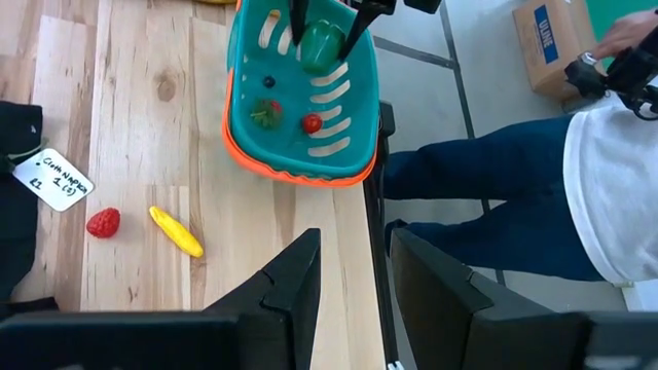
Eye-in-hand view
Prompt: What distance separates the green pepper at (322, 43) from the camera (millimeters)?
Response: 328

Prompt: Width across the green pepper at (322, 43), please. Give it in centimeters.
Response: 3.9

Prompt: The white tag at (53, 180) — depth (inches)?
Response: 11.4

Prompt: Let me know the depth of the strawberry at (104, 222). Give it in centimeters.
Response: 29.1

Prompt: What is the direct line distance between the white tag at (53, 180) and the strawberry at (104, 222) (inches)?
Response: 2.3

